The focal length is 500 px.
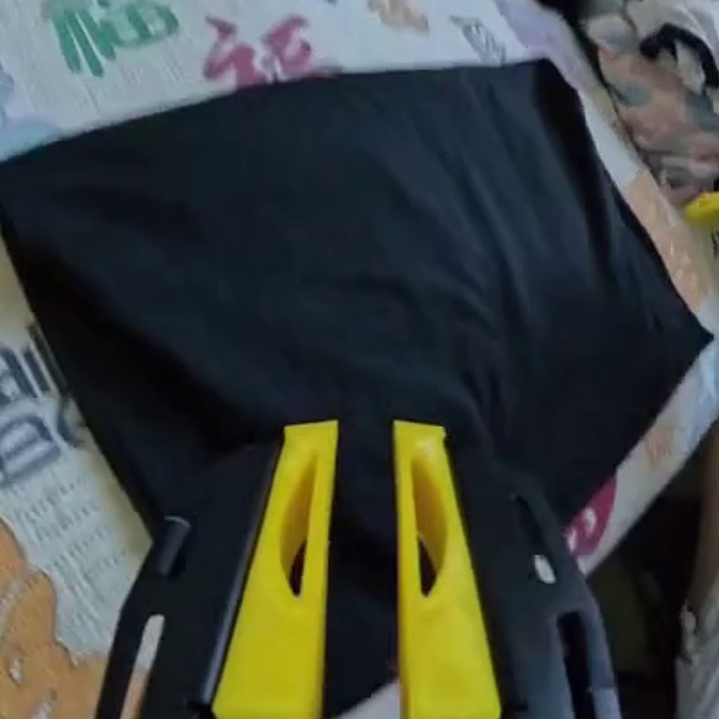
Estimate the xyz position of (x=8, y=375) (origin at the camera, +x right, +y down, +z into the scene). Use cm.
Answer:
(-17.6, 0.4, 21.6)

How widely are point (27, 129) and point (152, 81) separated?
88 millimetres

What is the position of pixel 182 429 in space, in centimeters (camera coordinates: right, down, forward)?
(-8.9, 3.4, 24.1)

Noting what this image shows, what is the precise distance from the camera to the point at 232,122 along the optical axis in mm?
295

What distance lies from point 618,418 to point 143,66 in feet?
1.47

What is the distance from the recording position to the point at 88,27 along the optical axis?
28.8 centimetres

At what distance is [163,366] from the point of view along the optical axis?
0.800 feet

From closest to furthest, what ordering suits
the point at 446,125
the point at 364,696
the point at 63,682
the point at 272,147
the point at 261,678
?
the point at 261,678
the point at 63,682
the point at 364,696
the point at 272,147
the point at 446,125

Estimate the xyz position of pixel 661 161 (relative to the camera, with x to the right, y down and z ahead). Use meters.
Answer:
(0.381, -0.261, 0.551)

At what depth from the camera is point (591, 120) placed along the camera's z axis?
0.52 m

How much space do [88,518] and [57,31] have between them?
12.97 inches

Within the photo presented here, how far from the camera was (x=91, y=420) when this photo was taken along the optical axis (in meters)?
0.23

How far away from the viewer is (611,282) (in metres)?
0.42

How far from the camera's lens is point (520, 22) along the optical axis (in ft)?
1.72

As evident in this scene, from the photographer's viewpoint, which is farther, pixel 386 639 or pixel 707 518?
pixel 707 518

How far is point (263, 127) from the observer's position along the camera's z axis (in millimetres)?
302

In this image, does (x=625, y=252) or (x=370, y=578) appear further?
(x=625, y=252)

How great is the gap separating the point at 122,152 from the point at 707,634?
599 millimetres

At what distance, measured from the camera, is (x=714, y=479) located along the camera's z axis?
0.46 meters

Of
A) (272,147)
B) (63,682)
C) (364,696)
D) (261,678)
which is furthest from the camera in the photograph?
(272,147)

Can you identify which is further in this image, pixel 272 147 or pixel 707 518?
pixel 707 518

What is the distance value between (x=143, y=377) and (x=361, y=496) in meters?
0.13

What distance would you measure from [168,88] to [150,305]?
165 millimetres
